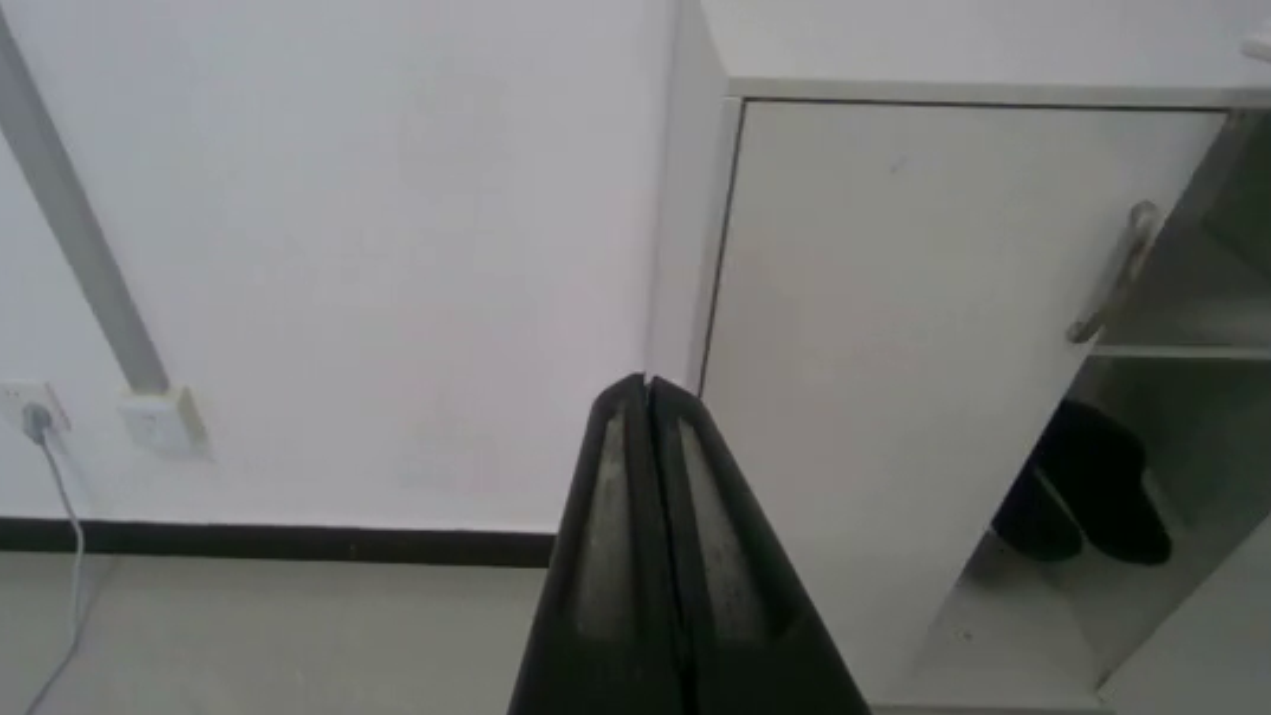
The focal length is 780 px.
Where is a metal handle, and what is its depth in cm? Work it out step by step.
Location: (1142, 228)
Opposite edges: (1082, 342), (1154, 204)
Span in pixels = sqrt((1154 - 1082)**2 + (342 - 204)**2) = 156 px
Real span ~ 8.2 cm
Depth = focal length * real span / span in pixels = 780 * 8.2 / 156 = 41.0 cm
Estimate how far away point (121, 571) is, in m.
1.003
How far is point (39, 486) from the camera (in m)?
0.942
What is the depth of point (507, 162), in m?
0.649
